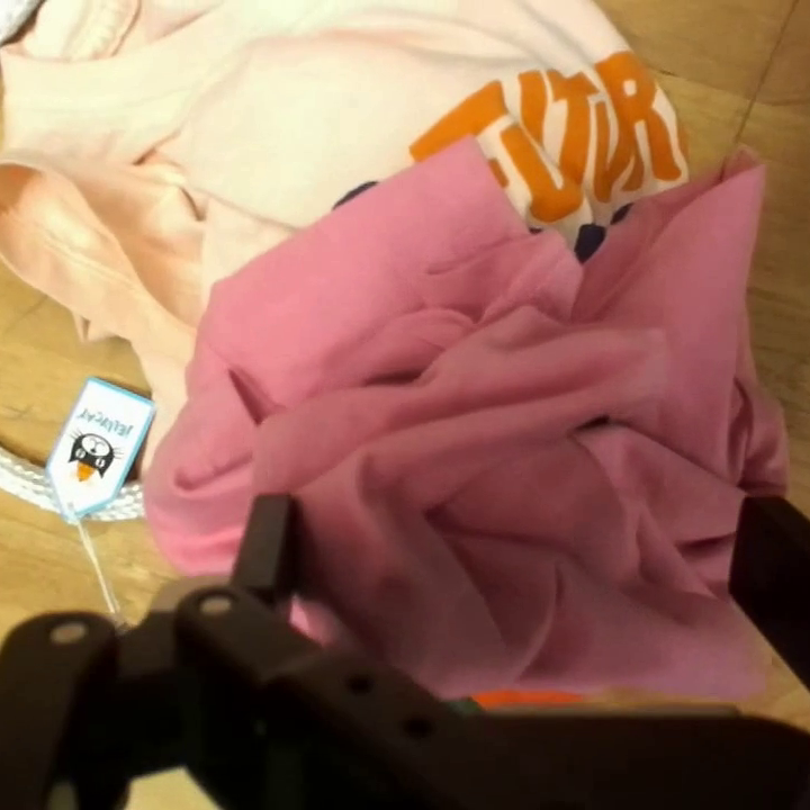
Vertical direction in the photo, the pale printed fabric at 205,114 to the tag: down.
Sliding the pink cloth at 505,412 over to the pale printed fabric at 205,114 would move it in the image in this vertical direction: up.
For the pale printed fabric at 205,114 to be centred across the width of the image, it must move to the right.
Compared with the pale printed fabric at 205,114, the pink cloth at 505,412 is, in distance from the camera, closer.
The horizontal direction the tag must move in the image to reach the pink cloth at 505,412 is right.
